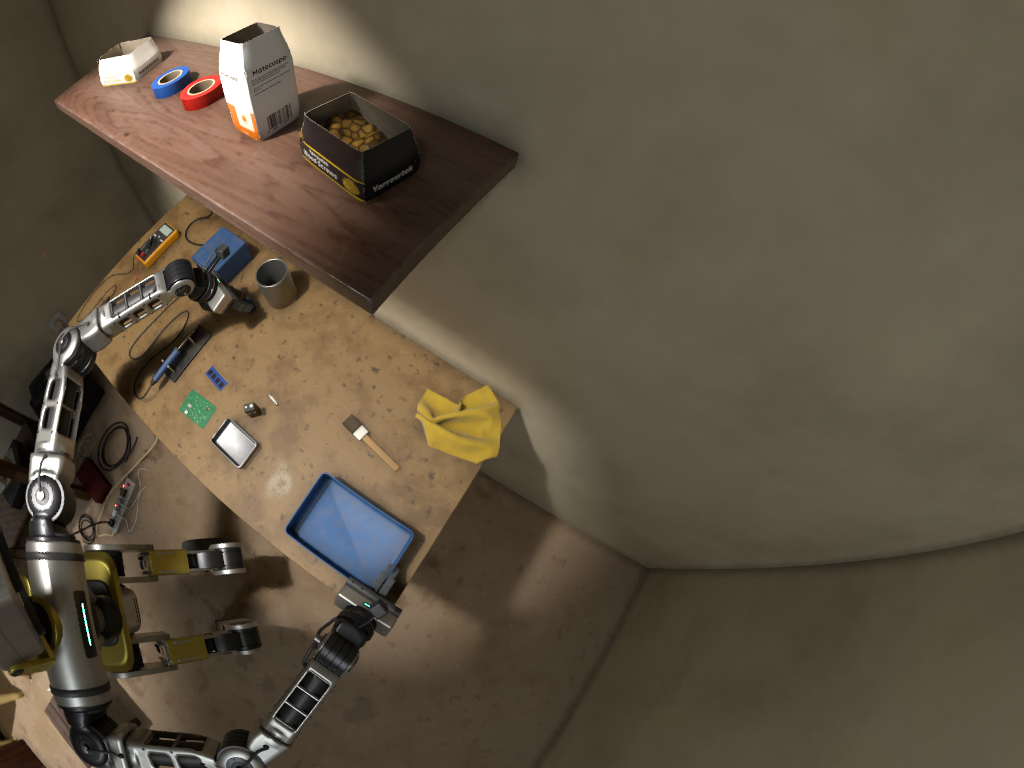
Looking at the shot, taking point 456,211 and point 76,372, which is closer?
point 456,211

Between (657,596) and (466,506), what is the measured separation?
2.698 ft

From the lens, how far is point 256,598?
50.79 inches

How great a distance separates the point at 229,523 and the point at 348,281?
1.566 meters

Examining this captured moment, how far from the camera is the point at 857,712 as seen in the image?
444 millimetres

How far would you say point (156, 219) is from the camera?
1431mm

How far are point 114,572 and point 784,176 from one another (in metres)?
1.346

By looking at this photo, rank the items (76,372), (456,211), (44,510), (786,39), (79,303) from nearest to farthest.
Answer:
(786,39) < (456,211) < (44,510) < (76,372) < (79,303)

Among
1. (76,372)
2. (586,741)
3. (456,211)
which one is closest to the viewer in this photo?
(456,211)

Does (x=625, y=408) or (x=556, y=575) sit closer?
(x=625, y=408)

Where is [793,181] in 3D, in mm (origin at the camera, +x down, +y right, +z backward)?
(-172, 239, -281)

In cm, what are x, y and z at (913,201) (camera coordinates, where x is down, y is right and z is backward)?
(-14.9, 32.8, -21.7)

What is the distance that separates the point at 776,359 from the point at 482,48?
0.470 meters

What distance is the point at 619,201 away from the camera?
0.404 m

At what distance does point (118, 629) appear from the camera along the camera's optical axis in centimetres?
48.9

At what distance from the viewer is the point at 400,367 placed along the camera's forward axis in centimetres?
93.1

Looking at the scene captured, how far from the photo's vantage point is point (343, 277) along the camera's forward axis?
31.7cm

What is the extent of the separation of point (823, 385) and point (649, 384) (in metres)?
0.266

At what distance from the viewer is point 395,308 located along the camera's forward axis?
2.881 ft

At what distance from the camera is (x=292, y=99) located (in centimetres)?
35.0

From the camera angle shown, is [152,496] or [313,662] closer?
[313,662]

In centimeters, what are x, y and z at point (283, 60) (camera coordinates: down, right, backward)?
(-32.3, -22.8, -30.0)

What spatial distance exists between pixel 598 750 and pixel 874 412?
135.7cm
